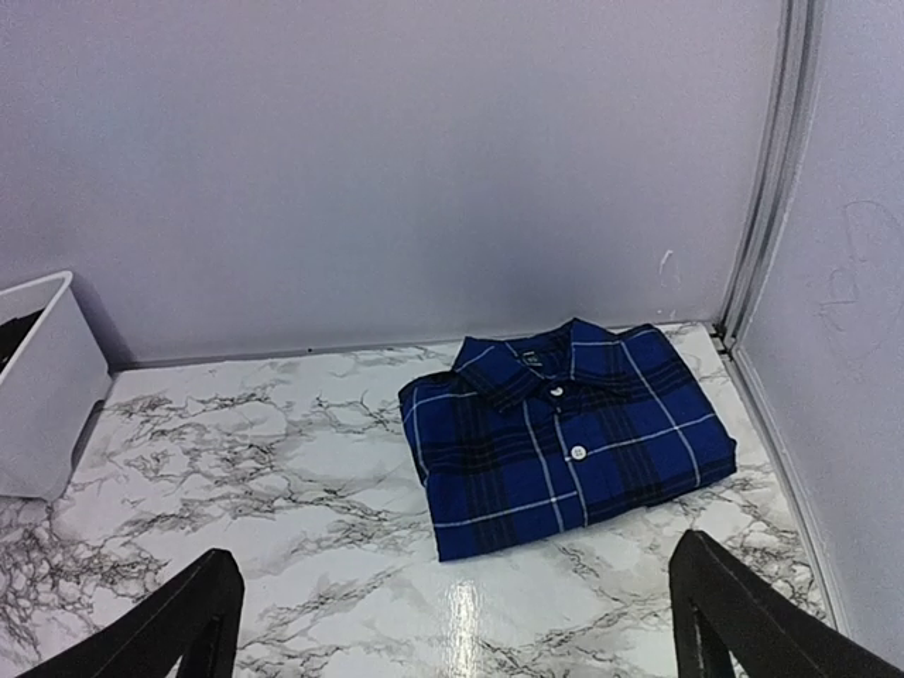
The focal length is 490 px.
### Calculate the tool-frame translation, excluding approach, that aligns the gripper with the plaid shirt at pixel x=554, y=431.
right 102 millimeters / down 173 millimeters

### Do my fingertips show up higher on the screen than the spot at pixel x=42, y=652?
yes

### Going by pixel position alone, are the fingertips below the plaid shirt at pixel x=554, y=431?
yes

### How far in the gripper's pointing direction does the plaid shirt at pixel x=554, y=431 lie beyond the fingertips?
279 millimeters

